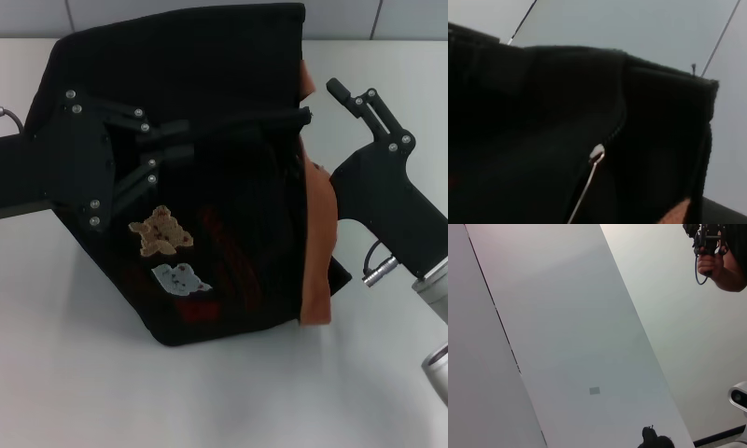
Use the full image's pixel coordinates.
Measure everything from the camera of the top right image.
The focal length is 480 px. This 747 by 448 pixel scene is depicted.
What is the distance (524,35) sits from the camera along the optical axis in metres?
0.90

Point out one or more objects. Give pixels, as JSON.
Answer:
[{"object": "bag", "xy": [492, 133]}]

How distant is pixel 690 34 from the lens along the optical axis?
718 mm

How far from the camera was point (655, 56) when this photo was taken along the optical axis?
0.73 meters

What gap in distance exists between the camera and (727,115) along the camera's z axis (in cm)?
63.6

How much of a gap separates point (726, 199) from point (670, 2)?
330 millimetres

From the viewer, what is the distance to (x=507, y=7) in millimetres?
887

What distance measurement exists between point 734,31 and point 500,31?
1.410 feet

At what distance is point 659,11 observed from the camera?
0.77 m

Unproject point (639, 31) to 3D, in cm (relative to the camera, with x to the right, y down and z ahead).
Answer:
(6.7, -12.8, 76.7)

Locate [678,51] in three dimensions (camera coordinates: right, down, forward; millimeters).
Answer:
(120, -90, 716)

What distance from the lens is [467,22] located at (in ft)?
2.75

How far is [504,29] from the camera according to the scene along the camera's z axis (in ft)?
2.94
